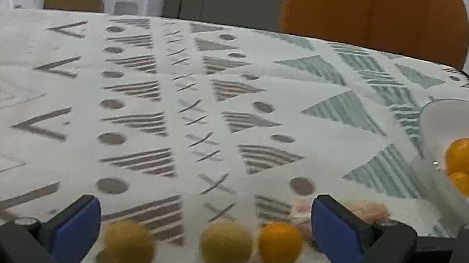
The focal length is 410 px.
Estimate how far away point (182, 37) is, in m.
0.435
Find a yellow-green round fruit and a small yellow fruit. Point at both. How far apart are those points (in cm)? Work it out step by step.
Yellow-green round fruit: pixel (225, 244), depth ≈ 20.1 cm
Small yellow fruit: pixel (279, 244), depth ≈ 20.7 cm
Gap in the image plane ≈ 3.0 cm
Depth gap = 20.7 − 20.1 = 0.6 cm
Distance = √(gap in the image plane² + depth gap²) = √(3.0² + 0.6²) = 3.1 cm
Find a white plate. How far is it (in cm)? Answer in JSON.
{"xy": [449, 118], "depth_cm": 33.7}
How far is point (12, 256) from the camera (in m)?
0.076
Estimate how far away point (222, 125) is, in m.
0.307
